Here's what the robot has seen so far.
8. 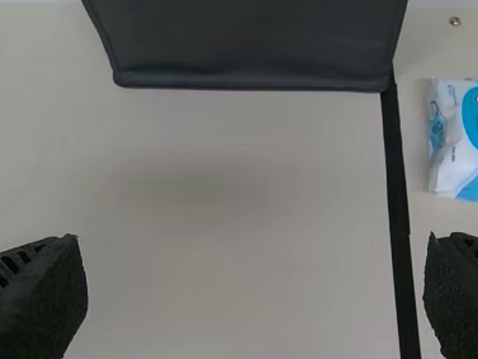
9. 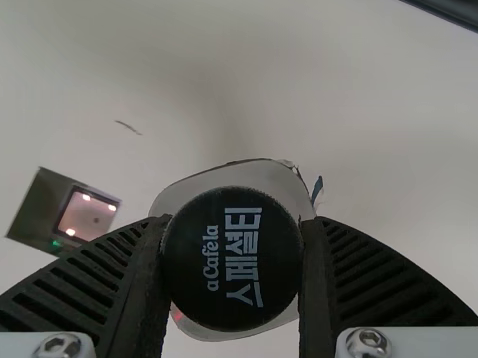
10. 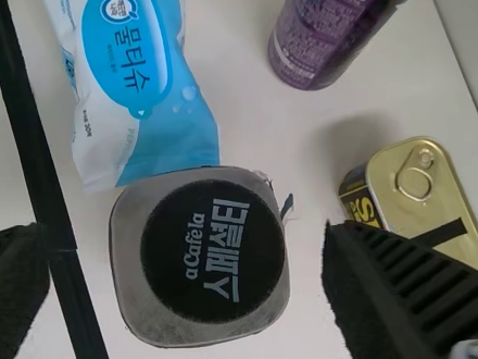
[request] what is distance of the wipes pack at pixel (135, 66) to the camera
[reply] 9.3 inches
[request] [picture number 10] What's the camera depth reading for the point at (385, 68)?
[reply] 12.9 inches
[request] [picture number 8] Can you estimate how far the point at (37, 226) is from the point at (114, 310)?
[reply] 4.6 inches
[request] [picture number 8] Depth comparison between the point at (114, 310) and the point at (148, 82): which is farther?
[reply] The point at (148, 82)
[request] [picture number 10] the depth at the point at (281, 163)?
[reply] 11.8 inches
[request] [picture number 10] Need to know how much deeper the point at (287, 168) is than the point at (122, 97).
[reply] 2.6 inches
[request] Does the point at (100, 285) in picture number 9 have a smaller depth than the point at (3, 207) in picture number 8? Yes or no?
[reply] Yes
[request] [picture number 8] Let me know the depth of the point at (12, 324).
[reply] 3.4 inches
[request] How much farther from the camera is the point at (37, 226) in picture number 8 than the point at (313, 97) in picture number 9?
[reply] 6.3 inches
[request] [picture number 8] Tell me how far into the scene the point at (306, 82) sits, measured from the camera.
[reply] 20.9 inches
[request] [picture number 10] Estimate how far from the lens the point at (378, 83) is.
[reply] 12.8 inches
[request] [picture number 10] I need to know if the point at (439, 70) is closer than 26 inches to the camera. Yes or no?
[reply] Yes
